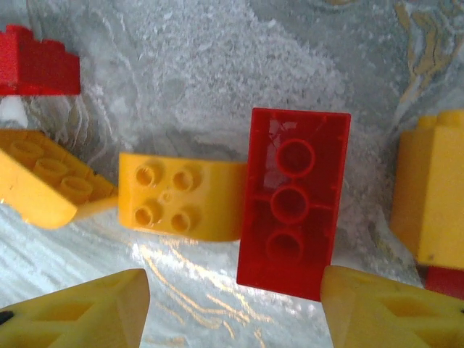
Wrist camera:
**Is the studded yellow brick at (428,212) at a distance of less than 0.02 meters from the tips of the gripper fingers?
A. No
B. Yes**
A

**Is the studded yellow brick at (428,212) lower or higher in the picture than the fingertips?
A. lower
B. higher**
B

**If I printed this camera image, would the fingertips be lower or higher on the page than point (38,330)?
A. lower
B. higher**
B

